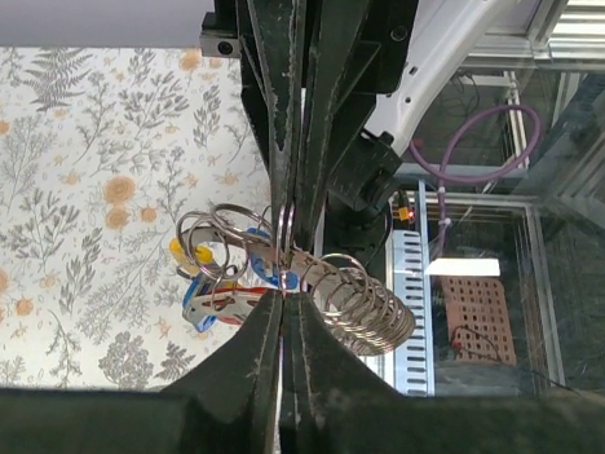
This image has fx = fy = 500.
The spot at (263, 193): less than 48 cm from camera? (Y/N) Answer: N
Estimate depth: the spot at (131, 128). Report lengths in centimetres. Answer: 67.3 cm
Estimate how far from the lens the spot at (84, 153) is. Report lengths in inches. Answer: 25.8 in
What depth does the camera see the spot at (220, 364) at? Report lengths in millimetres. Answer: 88 mm
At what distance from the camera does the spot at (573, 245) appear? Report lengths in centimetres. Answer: 59.9 cm
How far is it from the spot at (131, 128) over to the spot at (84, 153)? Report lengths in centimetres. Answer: 6.9 cm
